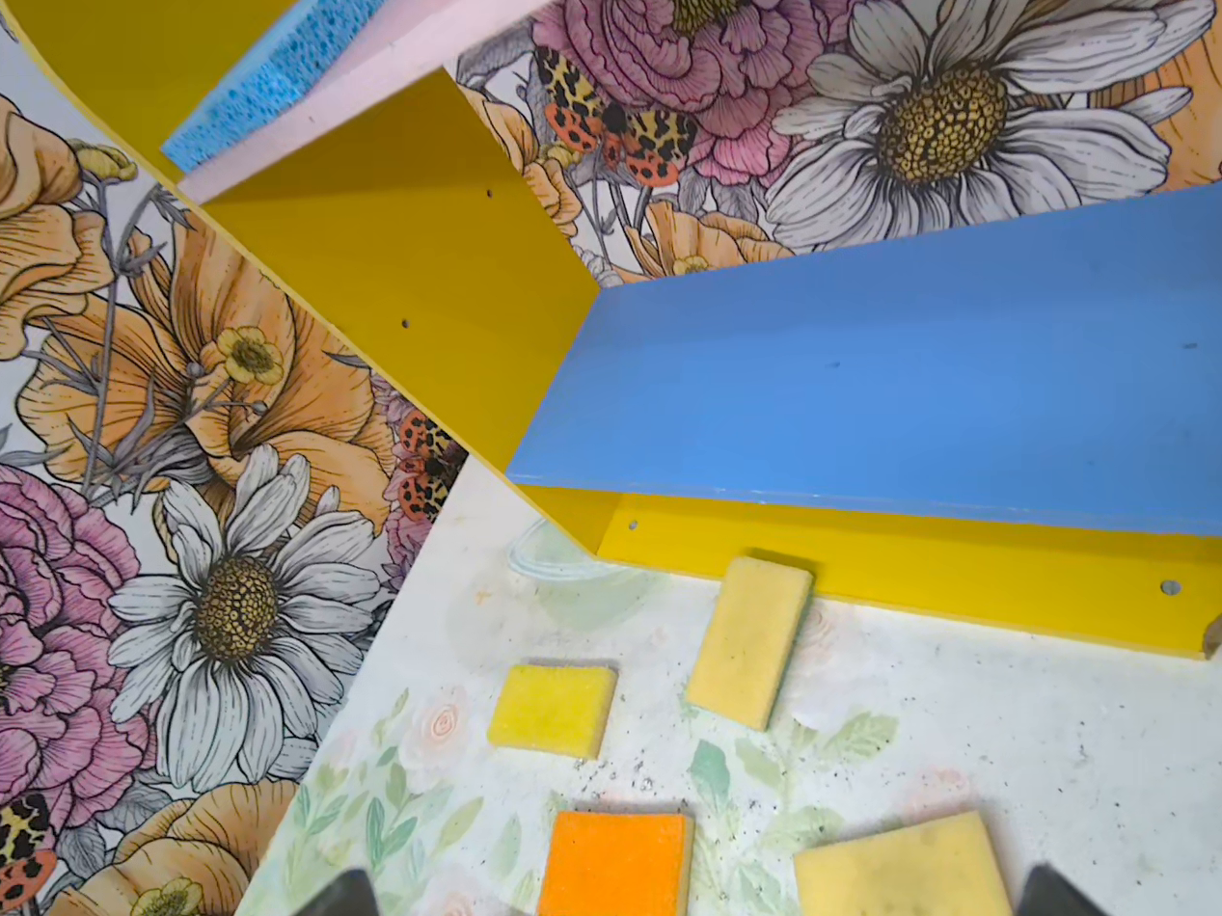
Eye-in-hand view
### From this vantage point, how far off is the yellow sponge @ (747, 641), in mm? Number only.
490

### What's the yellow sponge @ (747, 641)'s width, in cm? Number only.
6.6

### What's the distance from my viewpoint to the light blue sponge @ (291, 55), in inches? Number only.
10.2

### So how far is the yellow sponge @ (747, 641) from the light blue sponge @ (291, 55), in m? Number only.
0.399

